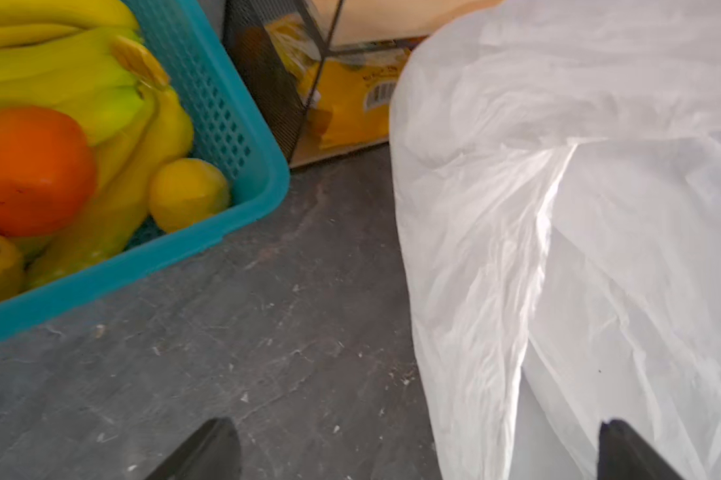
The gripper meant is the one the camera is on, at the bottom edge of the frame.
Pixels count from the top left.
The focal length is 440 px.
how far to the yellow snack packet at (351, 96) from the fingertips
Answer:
Roughly 32.0 centimeters.
